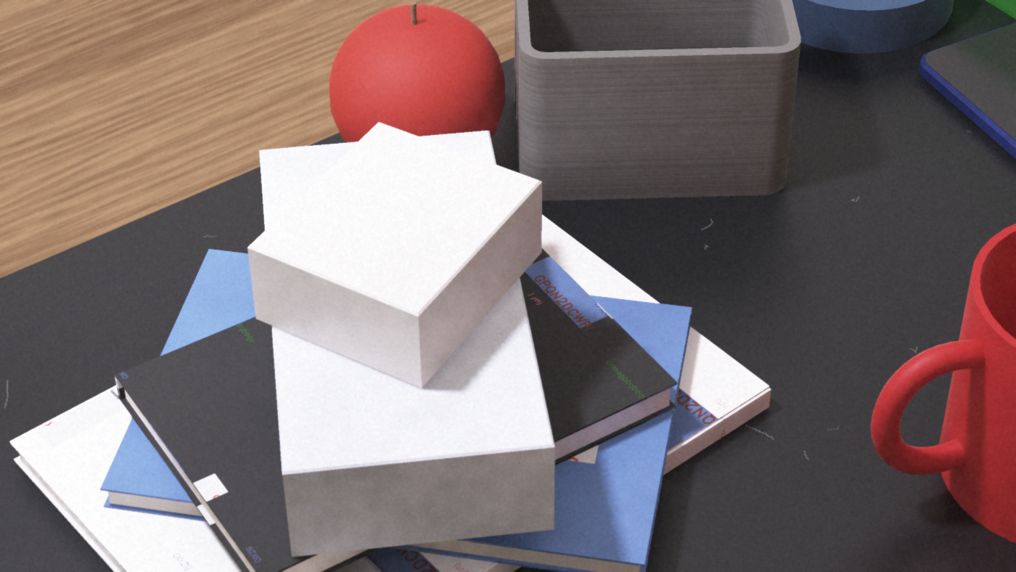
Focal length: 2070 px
distance between the box seen at x=397, y=252 and the bin seen at x=654, y=96: 19.8 centimeters
distance between the mug seen at x=973, y=398 and the point at x=1015, y=16: 40.1 centimeters
distance between the point at x=574, y=395 and the point at x=700, y=357: 7.1 centimeters
